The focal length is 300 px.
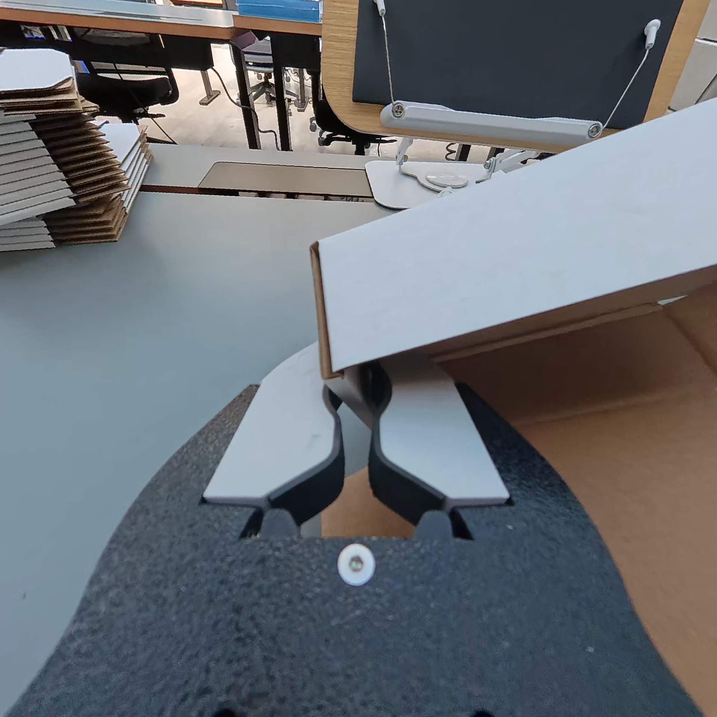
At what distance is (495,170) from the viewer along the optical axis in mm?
445

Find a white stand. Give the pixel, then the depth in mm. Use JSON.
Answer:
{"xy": [485, 120], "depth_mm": 285}

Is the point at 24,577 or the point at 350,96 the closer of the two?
the point at 24,577

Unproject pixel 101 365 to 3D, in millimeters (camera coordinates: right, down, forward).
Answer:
(-178, 5, 208)

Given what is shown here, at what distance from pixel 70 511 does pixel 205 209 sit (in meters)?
0.33

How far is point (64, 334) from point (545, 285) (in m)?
0.30

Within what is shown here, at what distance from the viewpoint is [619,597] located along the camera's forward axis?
4.9 centimetres

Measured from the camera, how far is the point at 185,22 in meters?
1.15

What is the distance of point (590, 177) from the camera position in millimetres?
82

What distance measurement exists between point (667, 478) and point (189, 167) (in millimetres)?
592

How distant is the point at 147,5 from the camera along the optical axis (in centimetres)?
146.0

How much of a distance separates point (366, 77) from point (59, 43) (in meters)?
1.96

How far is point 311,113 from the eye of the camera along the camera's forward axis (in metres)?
3.16

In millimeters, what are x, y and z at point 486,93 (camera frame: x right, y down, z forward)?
(123, -253, 288)

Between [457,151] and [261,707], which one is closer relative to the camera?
[261,707]

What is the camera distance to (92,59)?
1.32 meters

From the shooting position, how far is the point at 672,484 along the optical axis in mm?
151

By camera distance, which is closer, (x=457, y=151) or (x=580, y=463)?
(x=580, y=463)

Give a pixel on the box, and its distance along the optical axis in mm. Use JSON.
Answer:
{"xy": [504, 252], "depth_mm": 81}
